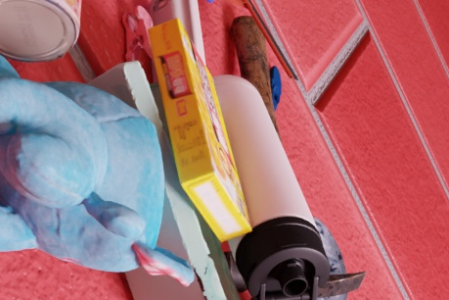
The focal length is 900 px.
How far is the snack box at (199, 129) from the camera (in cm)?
63.1
